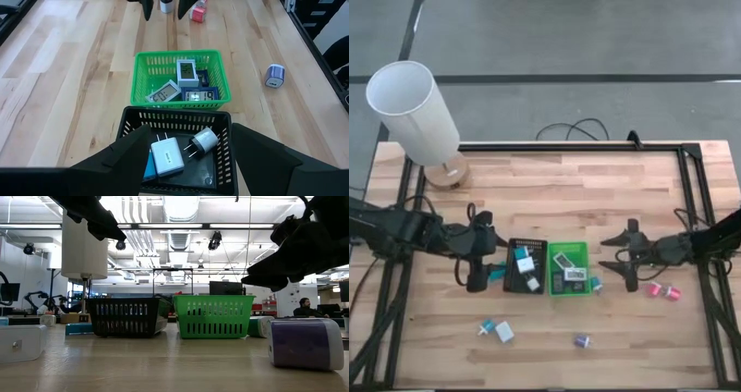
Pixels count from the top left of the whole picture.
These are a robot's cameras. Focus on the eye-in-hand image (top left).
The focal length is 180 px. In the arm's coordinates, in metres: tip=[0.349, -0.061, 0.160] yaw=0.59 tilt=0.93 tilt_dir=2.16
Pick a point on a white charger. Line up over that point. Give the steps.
White charger: pixel (167, 157)
Where the gripper would land: (183, 178)
Gap right in the picture ≈ -0.022 m
Gap up in the picture ≈ 0.023 m
Picture right, in the arm's axes = (cos(yaw), sin(yaw)) = (cos(0.59), sin(0.59)) = (0.831, 0.556)
Picture up, in the arm's axes = (-sin(yaw), cos(yaw)) = (-0.556, 0.831)
Move = gap right × picture right + gap up × picture up = -0.022 × (0.831, 0.556) + 0.023 × (-0.556, 0.831) = (-0.031, 0.007) m
New position = tip + move = (0.349, -0.061) + (-0.031, 0.007) = (0.318, -0.054) m
Length of the move = √((-0.031)² + 0.007²) = 0.032 m
Lined up already (within 0.02 m)? 0.032 ≥ 0.02, so no
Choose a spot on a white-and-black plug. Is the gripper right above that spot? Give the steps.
White-and-black plug: pixel (203, 142)
Where the gripper would land: (183, 178)
Gap right in the picture ≈ 0.029 m
Gap up in the picture ≈ 0.043 m
Picture right, in the arm's axes = (cos(yaw), sin(yaw)) = (cos(0.59), sin(0.59)) = (0.831, 0.556)
Picture up, in the arm's axes = (-sin(yaw), cos(yaw)) = (-0.556, 0.831)
Move = gap right × picture right + gap up × picture up = 0.029 × (0.831, 0.556) + 0.043 × (-0.556, 0.831) = (0.000, 0.052) m
New position = tip + move = (0.349, -0.061) + (0.000, 0.052) = (0.349, -0.009) m
Length of the move = √(0.000² + 0.052²) = 0.052 m
Lined up (within 0.02 m)? 0.052 ≥ 0.02, so no
